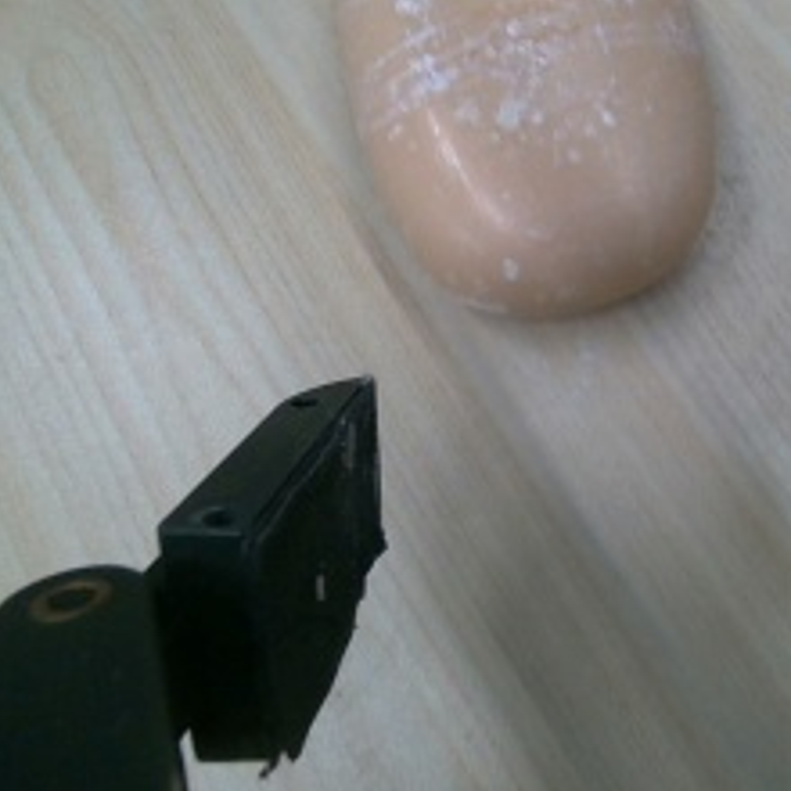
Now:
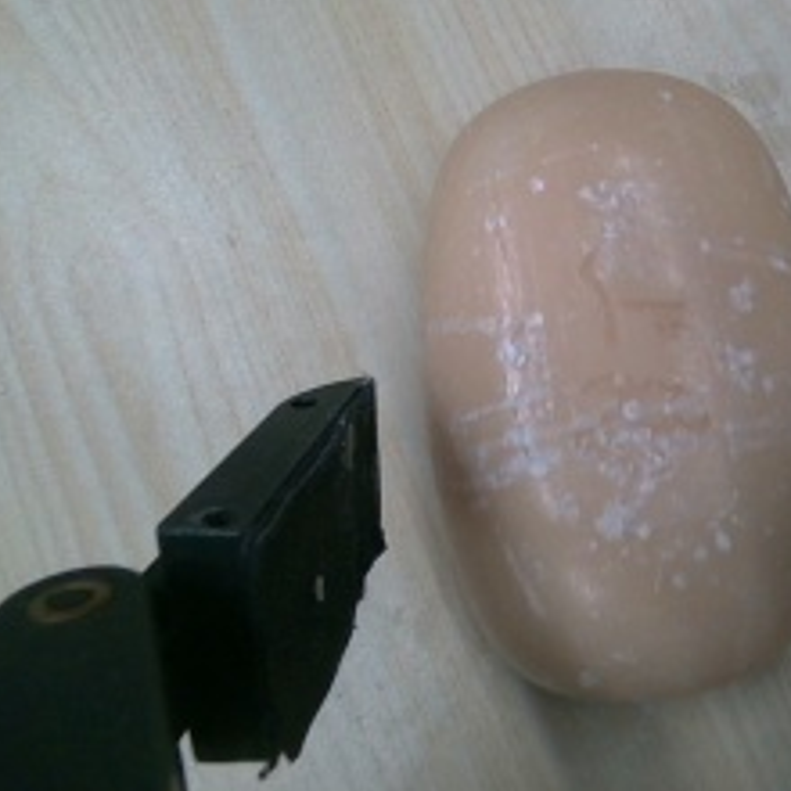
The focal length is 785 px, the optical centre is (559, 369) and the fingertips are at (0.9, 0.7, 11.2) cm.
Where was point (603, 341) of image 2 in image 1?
out of view
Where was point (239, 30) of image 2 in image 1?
out of view
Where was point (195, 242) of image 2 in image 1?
[137, 35]
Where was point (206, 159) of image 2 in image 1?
out of view
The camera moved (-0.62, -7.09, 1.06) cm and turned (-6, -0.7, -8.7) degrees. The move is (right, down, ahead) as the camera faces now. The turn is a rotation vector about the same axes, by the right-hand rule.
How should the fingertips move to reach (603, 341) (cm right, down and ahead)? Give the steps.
Match in image 1: out of view, so can't triangulate
Depth ≈ 10.5 cm
Right of the camera = (x - centre x) · depth / focal length = (603 - 559) · 10.5 / 785 = 0.6 cm
Down from the camera = (y - centre y) · depth / focal length = (341 - 369) · 10.5 / 785 = -0.4 cm
Offset = (right, down, depth) - fingertips = (0.6, -0.4, 10.5) - (0.9, 0.7, 11.2) = (-0.3, -1.1, -0.7) cm
Would the fingertips close on that exact spot? maybe
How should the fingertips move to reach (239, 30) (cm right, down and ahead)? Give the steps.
Match in image 1: out of view, so can't triangulate
Depth ≈ 13.8 cm
Right of the camera = (x - centre x) · depth / focal length = (239 - 559) · 13.8 / 785 = -5.6 cm
Down from the camera = (y - centre y) · depth / focal length = (30 - 369) · 13.8 / 785 = -6.0 cm
Offset = (right, down, depth) - fingertips = (-5.6, -6.0, 13.8) - (0.9, 0.7, 11.2) = (-6.5, -6.7, 2.6) cm
Would the fingertips close on that exact spot? no
